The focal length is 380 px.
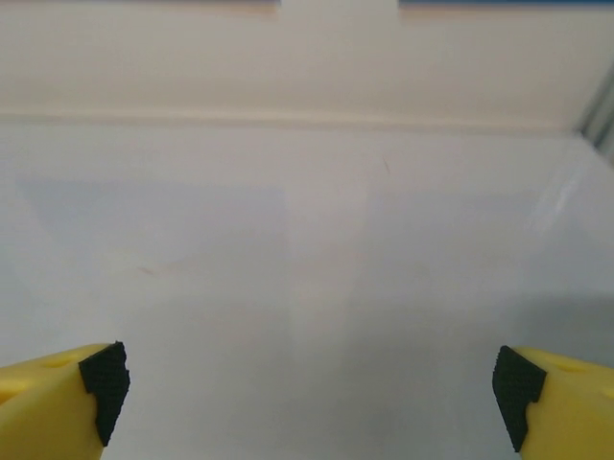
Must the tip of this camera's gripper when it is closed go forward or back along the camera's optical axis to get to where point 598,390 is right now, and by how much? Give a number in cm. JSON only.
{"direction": "back", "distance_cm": 2.5}

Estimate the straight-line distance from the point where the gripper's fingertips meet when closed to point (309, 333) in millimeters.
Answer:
164

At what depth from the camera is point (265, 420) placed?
213 mm

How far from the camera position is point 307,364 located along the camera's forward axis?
23.7cm

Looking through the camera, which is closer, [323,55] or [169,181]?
[169,181]

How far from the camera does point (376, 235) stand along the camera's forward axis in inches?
12.70

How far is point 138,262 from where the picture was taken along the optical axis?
0.299 metres

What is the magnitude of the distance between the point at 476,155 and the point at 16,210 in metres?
0.463

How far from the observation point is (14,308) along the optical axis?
266 millimetres

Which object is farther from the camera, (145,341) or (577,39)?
(577,39)

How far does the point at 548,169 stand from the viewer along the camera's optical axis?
397mm

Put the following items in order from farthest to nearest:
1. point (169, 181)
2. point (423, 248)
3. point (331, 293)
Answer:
point (169, 181), point (423, 248), point (331, 293)

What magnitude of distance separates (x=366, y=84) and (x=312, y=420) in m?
0.380

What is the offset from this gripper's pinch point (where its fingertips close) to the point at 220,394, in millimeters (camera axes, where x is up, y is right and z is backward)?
(-64, -52, -130)

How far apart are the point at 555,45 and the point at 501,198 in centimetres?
20.9

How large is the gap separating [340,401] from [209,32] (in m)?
0.400

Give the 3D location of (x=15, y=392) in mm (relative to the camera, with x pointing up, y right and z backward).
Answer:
(-31, -55, -70)

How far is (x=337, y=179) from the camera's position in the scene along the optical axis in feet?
1.246

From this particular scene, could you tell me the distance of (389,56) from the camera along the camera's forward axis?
1.416 feet

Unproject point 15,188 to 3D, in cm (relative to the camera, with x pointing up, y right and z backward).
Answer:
(4.1, -28.3, -36.5)

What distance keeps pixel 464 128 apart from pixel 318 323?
0.343 meters

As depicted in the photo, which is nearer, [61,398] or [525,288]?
[61,398]

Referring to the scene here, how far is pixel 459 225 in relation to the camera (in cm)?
33.1

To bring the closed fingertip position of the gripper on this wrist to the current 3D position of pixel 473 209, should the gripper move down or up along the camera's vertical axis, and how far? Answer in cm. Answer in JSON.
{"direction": "up", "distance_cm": 5.3}

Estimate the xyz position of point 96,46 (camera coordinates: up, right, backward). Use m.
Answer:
(0.214, -0.243, -0.434)

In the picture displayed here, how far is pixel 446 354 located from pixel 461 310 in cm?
4.0

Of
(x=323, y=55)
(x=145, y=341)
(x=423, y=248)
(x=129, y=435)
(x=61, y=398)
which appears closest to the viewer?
(x=61, y=398)
